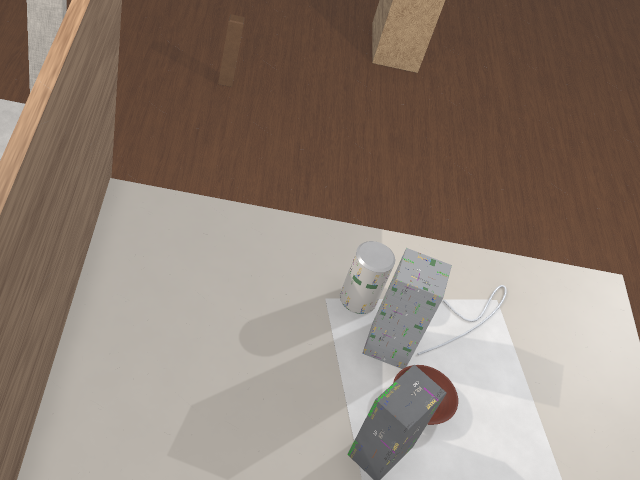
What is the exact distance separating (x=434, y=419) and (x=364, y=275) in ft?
0.827

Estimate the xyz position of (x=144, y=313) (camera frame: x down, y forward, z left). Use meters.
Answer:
(0.117, 1.360, 0.280)

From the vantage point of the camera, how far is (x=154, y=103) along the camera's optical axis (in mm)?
2869

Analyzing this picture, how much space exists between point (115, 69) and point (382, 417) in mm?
680

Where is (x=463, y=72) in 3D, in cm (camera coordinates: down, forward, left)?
(-66.8, 339.9, -57.2)

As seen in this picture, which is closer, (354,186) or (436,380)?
(436,380)

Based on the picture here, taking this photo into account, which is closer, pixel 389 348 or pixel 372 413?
pixel 372 413

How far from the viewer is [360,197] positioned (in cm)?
278.8

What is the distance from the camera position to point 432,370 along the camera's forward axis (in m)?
1.376

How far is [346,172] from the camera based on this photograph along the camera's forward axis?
285.3cm

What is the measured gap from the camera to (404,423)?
3.742ft

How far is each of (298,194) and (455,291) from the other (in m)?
1.256

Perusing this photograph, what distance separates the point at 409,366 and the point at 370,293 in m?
0.136

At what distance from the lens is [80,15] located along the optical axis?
1001 mm

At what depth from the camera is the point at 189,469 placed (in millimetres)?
1202

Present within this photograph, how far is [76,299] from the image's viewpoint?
4.424 feet

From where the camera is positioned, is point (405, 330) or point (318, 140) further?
point (318, 140)
